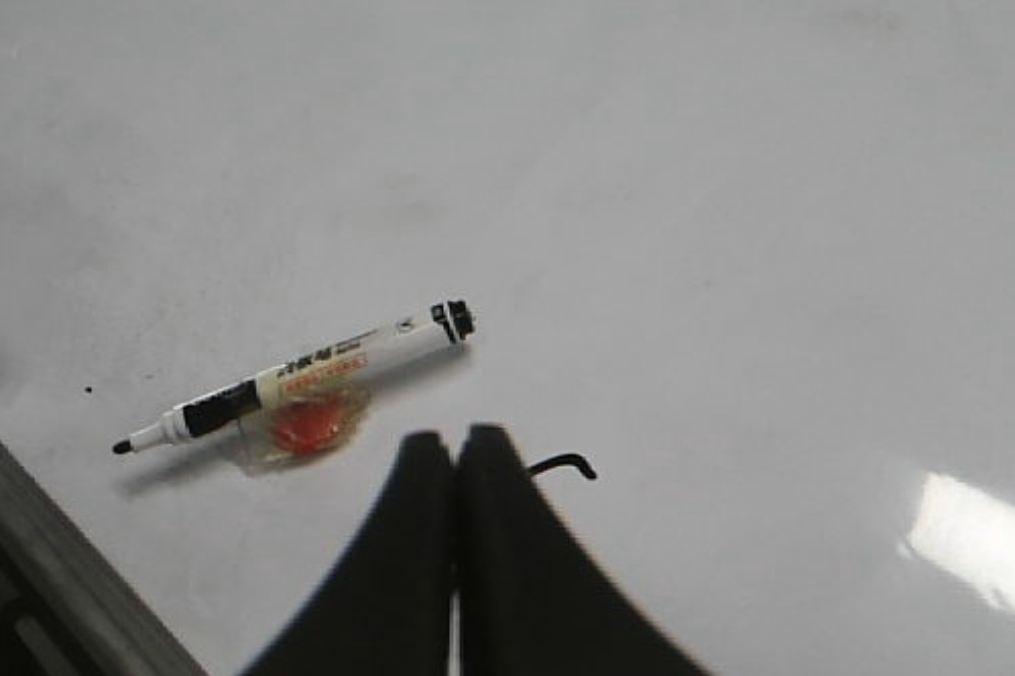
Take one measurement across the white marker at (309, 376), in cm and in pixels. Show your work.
True span ~ 14.7 cm
Endpoints: (113, 451), (471, 316)
Span in pixels = sqrt((471 - 113)**2 + (451 - 316)**2) = 383 px
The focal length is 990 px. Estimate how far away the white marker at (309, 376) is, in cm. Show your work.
Distance from the camera = focal length * true span / span in pixels = 990 * 14.7 / 383 = 38.0 cm
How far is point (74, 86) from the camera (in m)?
0.57
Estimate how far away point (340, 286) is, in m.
0.41
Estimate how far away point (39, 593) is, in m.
0.36
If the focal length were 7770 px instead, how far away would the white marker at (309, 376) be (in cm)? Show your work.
Distance from the camera = focal length * true span / span in pixels = 7770 * 14.7 / 383 = 298.2 cm
